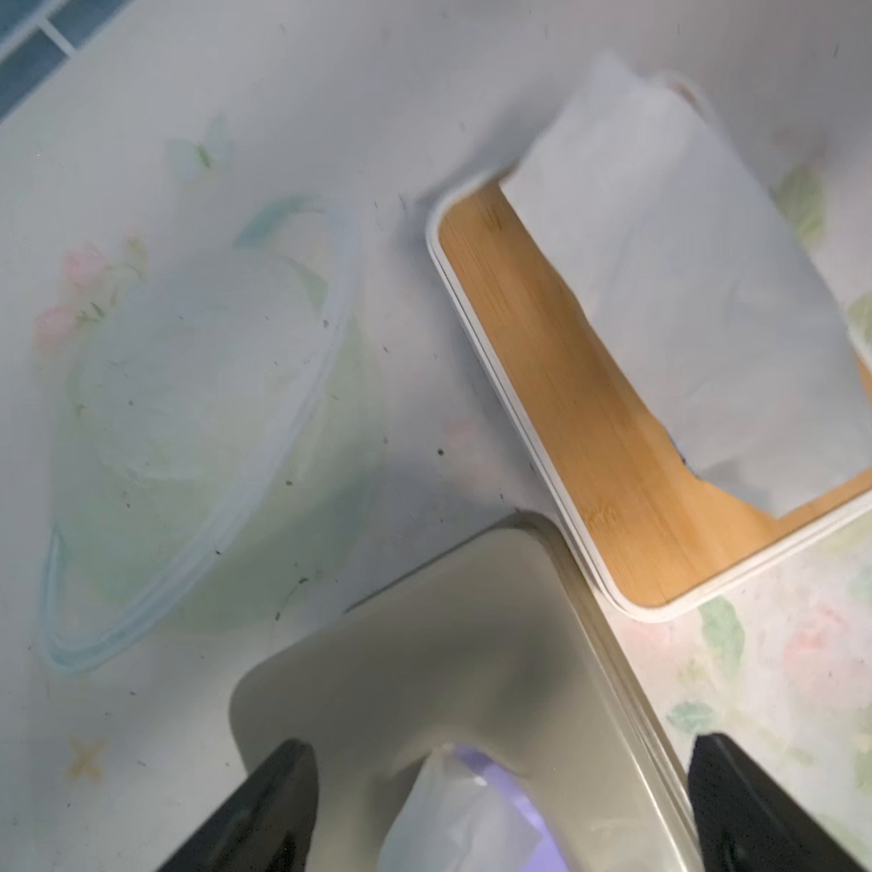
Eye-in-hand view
lateral delta fingertips to the cover near 426,642
Report lengths in centimetres.
Left 2.2 centimeters
How far forward is the cover near 426,642, measured from the fingertips along where the gripper points? Report lengths in centimetres.
4.1 centimeters
